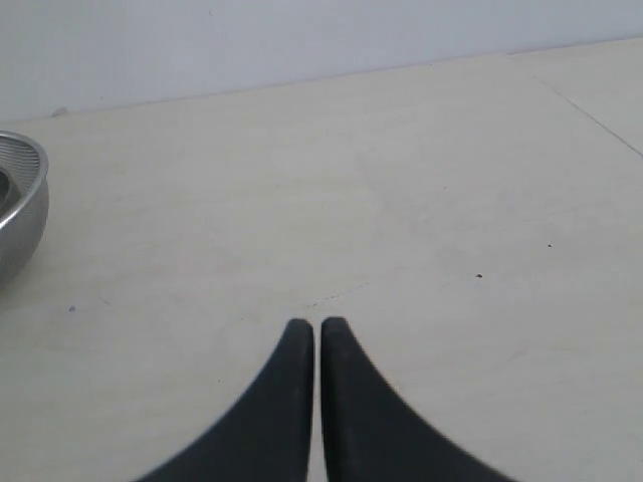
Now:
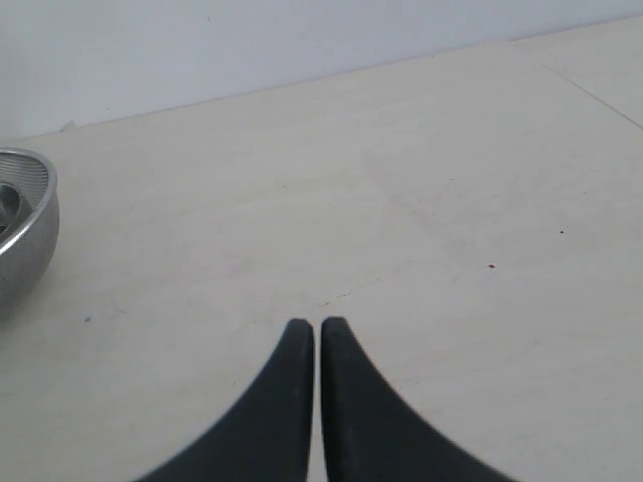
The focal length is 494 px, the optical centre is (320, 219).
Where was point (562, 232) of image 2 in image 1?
[549, 246]
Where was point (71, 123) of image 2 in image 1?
[64, 109]
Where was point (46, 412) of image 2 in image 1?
[26, 400]
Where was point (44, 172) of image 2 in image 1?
[35, 157]
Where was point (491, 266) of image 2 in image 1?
[479, 276]
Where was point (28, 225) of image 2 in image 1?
[17, 209]
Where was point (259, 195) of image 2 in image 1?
[252, 193]
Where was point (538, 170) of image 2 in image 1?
[529, 183]
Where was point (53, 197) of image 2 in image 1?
[44, 182]
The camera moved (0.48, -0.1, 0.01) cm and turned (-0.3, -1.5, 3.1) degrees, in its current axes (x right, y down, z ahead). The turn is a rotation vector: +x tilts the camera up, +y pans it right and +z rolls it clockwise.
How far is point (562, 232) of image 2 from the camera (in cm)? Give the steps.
Same point in image 1: (549, 246)
Lens distortion: small
Corrected for the turn = (549, 246) rotated by (0.3, 1.5, -3.1) degrees = (566, 231)
Parallax in x = 566 - 562 = 4 px, too small to triangulate
Depth by eye ~ 38.7 cm
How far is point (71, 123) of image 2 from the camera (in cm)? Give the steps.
Same point in image 1: (64, 109)
Lens distortion: small
Corrected for the turn = (64, 109) rotated by (0.3, 1.5, -3.1) degrees = (74, 121)
Parallax in x = 74 - 71 = 3 px, too small to triangulate
Depth by eye ~ 63.5 cm
